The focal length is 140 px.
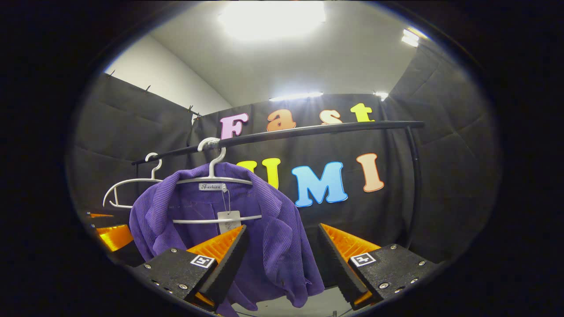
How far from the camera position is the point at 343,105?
103.0 cm

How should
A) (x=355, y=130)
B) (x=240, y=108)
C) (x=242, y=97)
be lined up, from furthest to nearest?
1. (x=242, y=97)
2. (x=240, y=108)
3. (x=355, y=130)

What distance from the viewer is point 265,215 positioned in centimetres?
25.8

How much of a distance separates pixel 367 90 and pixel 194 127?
10.795ft

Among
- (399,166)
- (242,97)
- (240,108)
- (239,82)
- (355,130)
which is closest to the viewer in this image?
(355,130)

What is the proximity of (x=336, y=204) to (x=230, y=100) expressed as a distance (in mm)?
3303

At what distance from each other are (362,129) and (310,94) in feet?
3.636

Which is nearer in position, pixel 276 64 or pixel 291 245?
pixel 291 245

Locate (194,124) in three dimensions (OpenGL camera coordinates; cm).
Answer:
(-87.9, 41.8, -115.5)

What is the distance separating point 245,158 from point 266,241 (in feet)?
2.679

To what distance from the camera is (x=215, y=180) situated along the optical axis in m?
0.256

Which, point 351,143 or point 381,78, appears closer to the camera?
point 351,143

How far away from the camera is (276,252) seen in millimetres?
224

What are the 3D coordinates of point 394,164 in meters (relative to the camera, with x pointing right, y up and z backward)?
(0.770, -0.017, -0.758)

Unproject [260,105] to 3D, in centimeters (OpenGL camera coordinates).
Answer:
(-20.8, 57.7, -115.4)

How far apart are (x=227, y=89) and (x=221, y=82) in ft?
0.791

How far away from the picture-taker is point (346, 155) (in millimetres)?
887

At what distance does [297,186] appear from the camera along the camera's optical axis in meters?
0.876

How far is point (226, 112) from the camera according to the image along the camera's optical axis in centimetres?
116.4

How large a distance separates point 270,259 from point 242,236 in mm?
163

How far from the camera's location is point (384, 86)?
2017 millimetres

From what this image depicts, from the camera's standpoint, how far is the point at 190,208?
8.85 inches

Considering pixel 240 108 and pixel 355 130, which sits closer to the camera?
pixel 355 130
